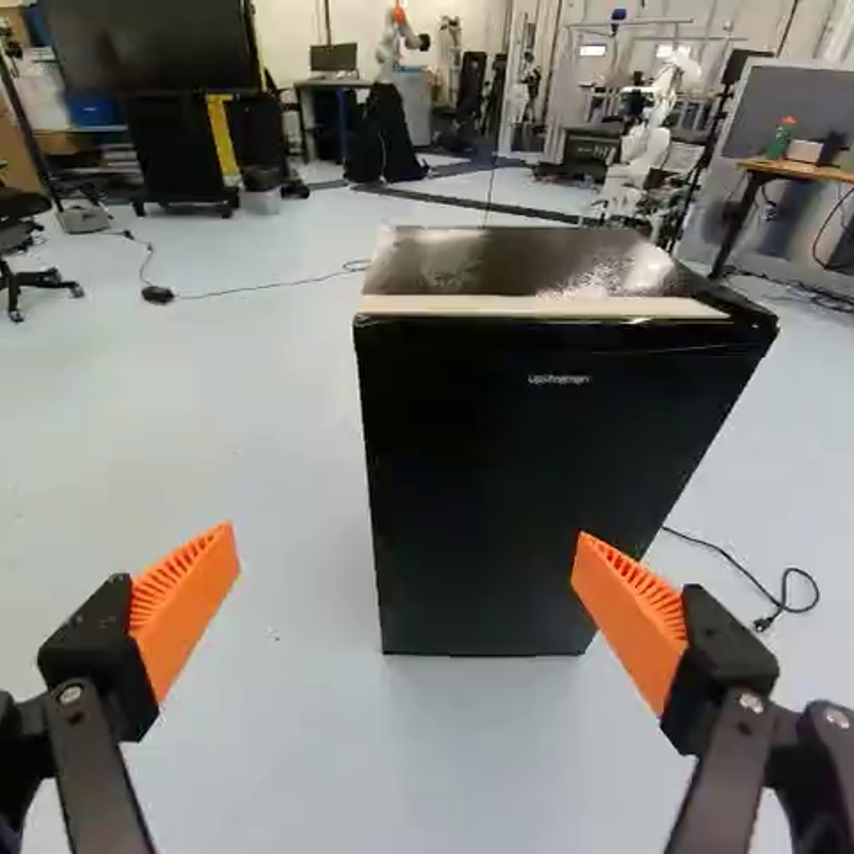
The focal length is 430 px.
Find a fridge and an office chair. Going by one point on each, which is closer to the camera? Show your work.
Fridge: pixel (536, 463), depth ≈ 57.3 cm
Office chair: pixel (2, 232), depth ≈ 194.7 cm
Comparison: 57.3 < 194.7
Answer: fridge
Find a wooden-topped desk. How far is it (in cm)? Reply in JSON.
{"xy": [838, 175], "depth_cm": 209.3}
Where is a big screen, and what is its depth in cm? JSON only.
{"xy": [155, 54], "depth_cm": 279.4}
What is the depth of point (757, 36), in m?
5.705
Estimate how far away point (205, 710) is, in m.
0.846
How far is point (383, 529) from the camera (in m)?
0.669
